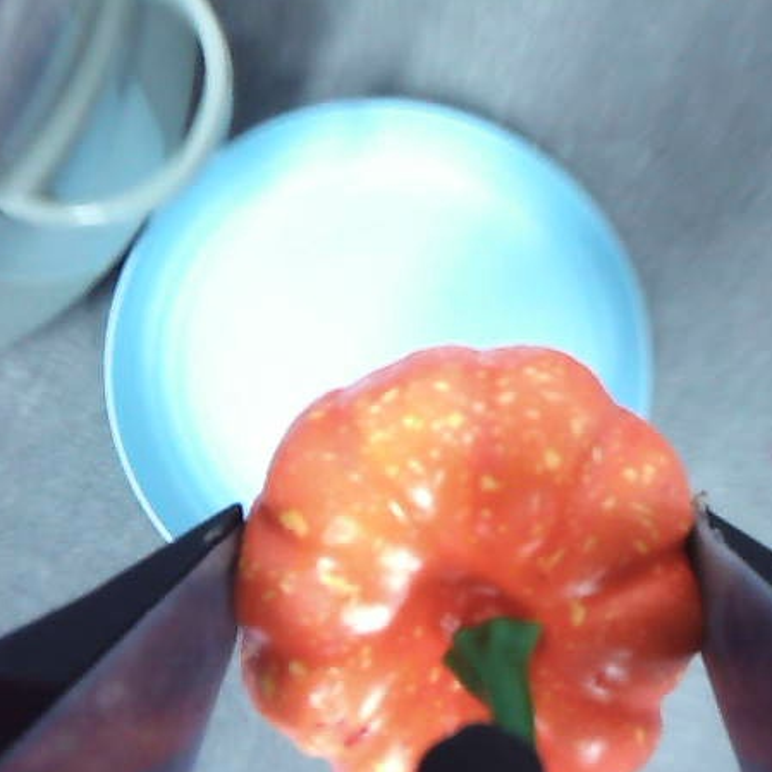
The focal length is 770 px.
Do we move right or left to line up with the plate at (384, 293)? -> Looks like left.
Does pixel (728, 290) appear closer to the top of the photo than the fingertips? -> Yes.
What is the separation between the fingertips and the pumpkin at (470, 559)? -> Looks like 29 millimetres.
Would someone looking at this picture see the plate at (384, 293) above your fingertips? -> Yes.
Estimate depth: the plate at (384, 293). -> 311 millimetres.
